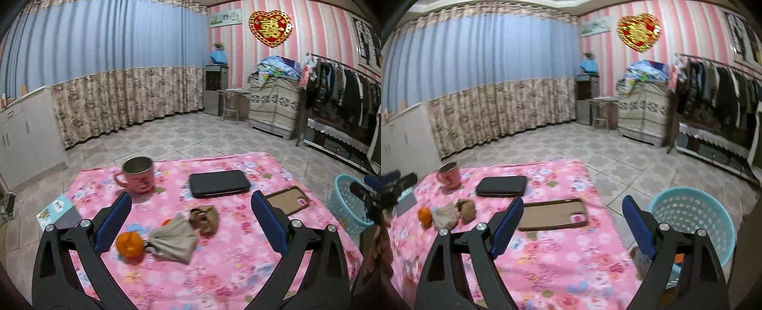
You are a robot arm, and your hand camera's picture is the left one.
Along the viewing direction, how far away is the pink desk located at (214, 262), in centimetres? The depth is 19.3 centimetres.
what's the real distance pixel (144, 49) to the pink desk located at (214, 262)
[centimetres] They're about 260.5 centimetres apart.
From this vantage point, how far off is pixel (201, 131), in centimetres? About 206.6 centimetres from the camera.
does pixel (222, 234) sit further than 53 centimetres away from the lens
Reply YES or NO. NO
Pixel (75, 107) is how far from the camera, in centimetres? 150.7 centimetres.
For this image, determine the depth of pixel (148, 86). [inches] It's about 87.8 inches away.
